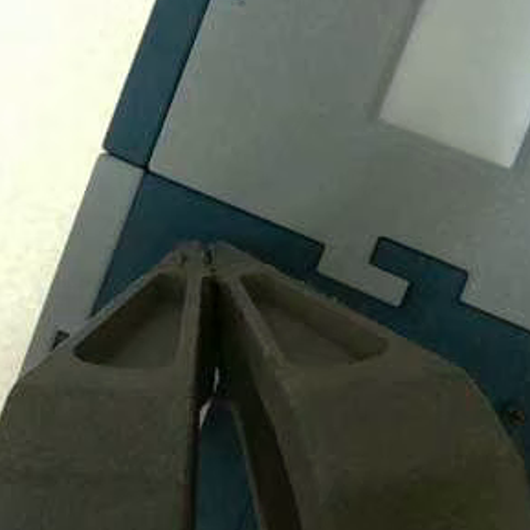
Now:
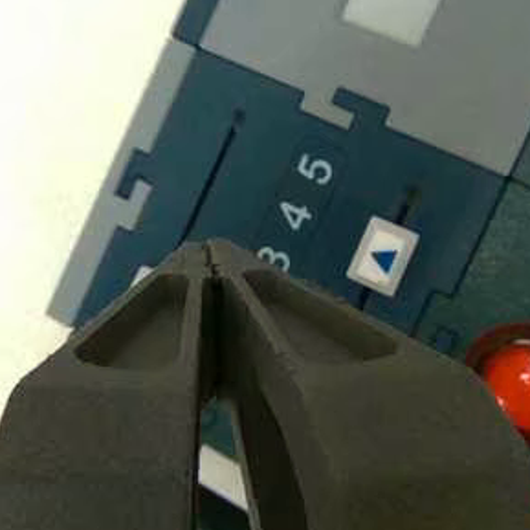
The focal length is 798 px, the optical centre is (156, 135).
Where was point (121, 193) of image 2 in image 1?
hidden
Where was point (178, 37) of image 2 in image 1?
[114, 154]
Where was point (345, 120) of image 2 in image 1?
[394, 290]
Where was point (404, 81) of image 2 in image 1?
[490, 226]
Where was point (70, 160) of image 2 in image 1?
out of view
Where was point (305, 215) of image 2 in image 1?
hidden
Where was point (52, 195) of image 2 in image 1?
out of view
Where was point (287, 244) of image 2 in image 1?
hidden
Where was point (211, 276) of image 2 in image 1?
on the gripper
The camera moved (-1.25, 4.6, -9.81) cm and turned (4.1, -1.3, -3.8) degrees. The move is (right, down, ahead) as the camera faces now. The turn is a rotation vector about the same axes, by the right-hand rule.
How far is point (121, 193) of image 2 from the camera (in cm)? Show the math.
Match in image 1: hidden, so can't triangulate
Depth by eye ~ 25.7 cm
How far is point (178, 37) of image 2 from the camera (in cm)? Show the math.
Match in image 1: (114, 154)
Lens distortion: small
Corrected for the turn = (114, 154) rotated by (-4.1, 1.3, 3.8) degrees = (129, 209)
Parallax in y = 209 - 37 = 172 px
Pixels from centre = 209 - 135 = 74 px
Depth = (focal length * move down - pixels from centre * move ahead) / parallax = (798 * 4.6 - 74 * (-9.81)) / 172 = (3670.8 - (-725.94)) / 172 = 4396.74 / 172 = 25.6 cm
